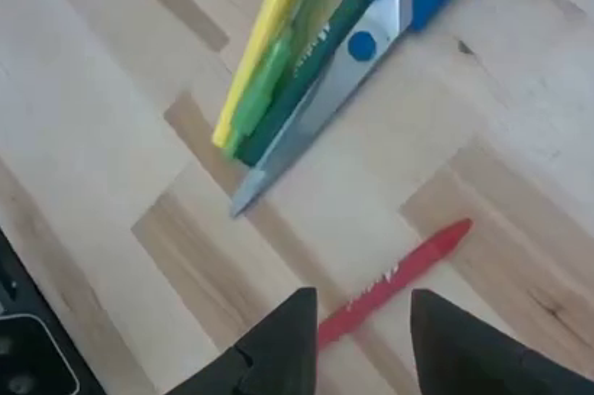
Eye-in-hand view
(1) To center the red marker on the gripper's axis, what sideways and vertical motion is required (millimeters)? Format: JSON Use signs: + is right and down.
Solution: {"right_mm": -2, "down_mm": 34}
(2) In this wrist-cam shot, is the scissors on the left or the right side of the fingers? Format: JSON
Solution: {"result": "right"}
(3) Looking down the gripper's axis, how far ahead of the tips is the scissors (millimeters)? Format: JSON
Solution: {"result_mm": 89}
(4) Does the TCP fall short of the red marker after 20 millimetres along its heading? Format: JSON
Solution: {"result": true}
